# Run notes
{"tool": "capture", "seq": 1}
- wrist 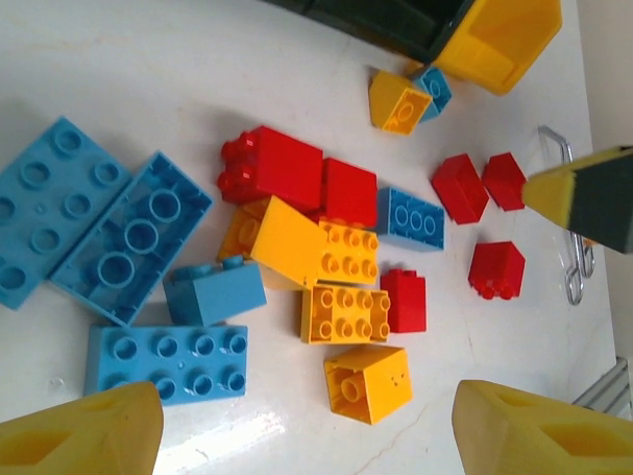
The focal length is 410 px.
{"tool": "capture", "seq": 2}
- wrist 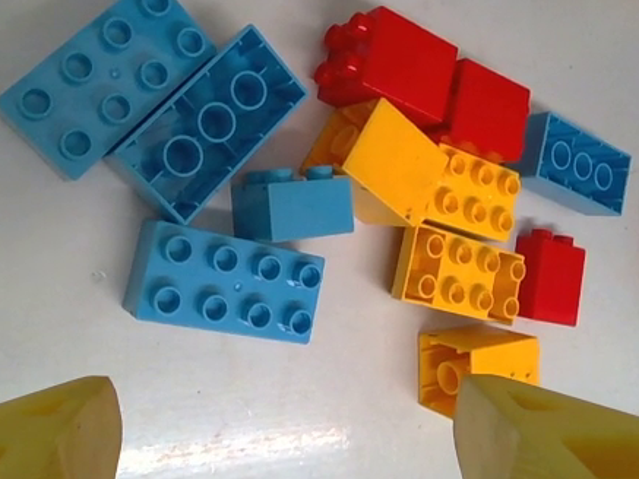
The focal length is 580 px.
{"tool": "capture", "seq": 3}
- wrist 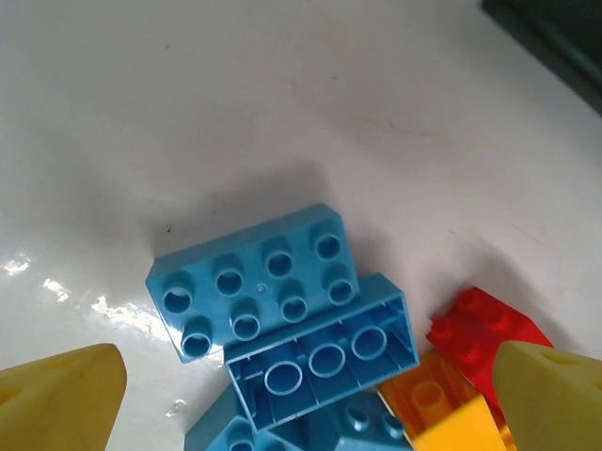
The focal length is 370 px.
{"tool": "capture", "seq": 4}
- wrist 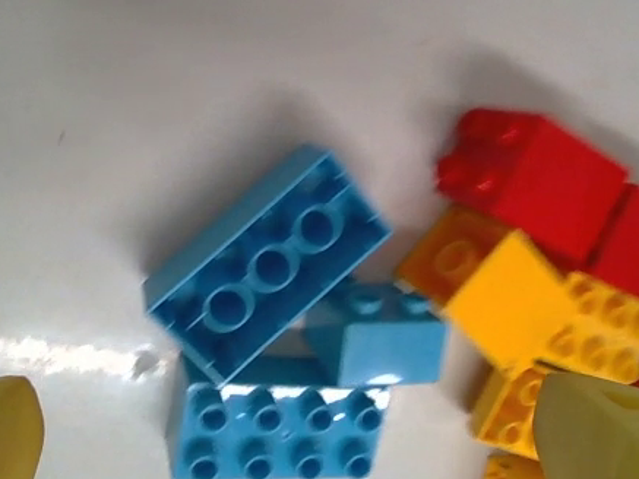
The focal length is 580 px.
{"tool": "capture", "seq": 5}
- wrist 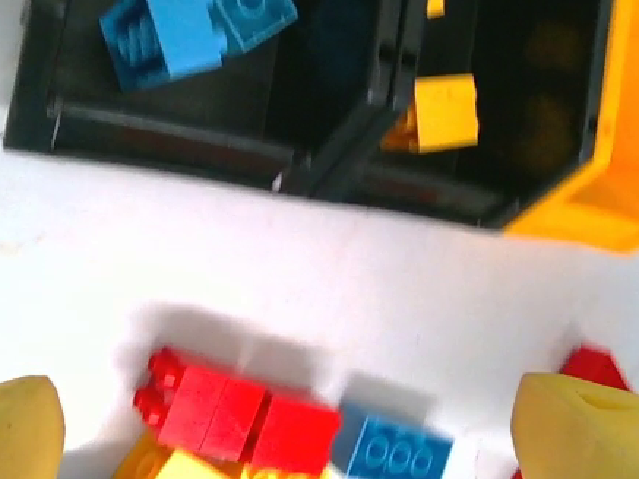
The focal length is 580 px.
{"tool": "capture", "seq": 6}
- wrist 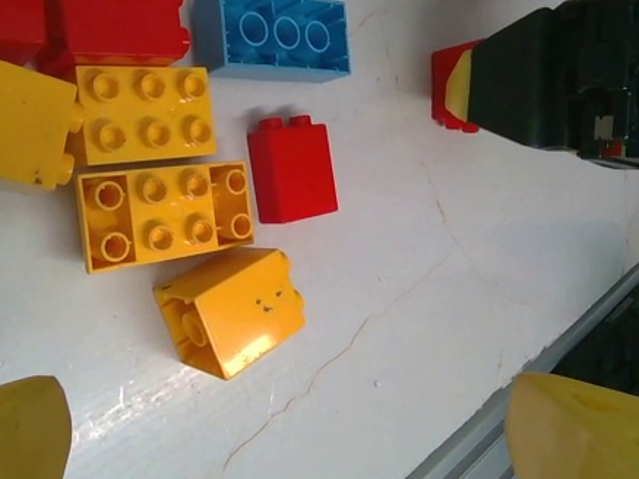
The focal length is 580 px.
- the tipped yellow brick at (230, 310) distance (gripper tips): 102 millimeters
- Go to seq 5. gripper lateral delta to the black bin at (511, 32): right by 122 millimeters
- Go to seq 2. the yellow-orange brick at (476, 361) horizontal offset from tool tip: right by 76 millimeters
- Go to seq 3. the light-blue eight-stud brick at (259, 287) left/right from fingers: left by 15 millimeters
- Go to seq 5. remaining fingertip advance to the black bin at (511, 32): 244 millimeters
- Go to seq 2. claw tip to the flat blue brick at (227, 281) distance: 98 millimeters
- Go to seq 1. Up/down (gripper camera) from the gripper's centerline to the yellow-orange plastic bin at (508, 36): up
